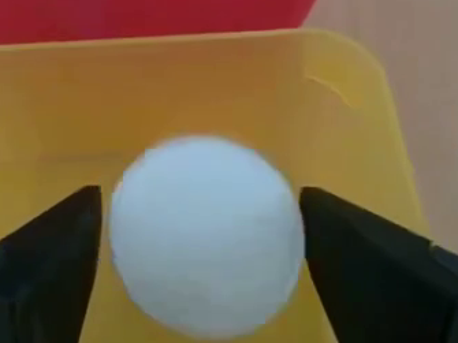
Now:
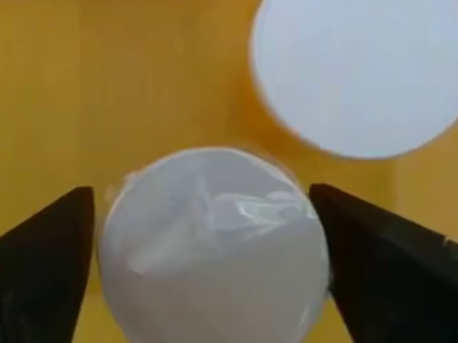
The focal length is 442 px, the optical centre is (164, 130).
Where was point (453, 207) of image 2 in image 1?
out of view
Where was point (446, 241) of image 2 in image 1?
on the gripper
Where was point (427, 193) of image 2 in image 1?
hidden
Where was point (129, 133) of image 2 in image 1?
hidden
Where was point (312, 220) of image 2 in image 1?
moved
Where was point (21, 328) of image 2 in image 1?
on the gripper
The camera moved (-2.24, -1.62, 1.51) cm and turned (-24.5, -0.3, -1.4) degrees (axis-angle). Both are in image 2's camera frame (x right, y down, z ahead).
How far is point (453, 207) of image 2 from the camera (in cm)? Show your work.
In image 1: out of view, so can't triangulate
Estimated depth: about 14.8 cm
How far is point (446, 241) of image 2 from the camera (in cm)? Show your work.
In image 1: it moves with the camera, so can't triangulate
Estimated depth: about 7.5 cm
